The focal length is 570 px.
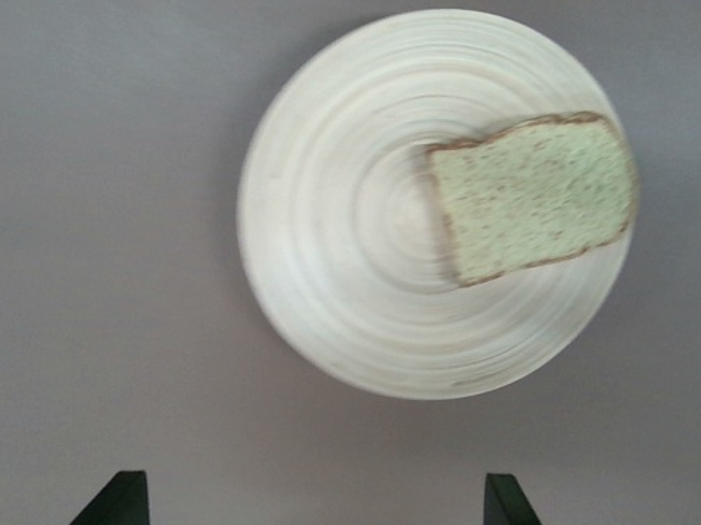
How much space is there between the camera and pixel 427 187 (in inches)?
18.36

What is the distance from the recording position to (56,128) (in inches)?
17.61

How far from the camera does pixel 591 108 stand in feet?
1.39

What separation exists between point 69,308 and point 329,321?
0.22 meters

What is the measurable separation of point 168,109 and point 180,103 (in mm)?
10

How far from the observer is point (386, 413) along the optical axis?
52.9cm

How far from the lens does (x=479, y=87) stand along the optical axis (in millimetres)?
432

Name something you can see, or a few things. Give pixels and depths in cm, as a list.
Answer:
- plate [349,269]: 47.7 cm

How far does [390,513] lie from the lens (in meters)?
0.56

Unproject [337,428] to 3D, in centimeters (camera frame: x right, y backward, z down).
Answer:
(-1.2, -53.0, 15.7)

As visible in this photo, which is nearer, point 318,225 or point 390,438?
point 318,225

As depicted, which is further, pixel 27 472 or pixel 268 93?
pixel 27 472

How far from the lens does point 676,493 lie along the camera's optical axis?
564 mm

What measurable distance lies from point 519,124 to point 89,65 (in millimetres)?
329

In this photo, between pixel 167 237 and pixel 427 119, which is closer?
pixel 427 119

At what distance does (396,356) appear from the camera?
48.6 cm

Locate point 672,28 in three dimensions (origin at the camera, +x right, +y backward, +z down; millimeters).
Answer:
(251, -450, -182)

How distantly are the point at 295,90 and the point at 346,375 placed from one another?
234 mm
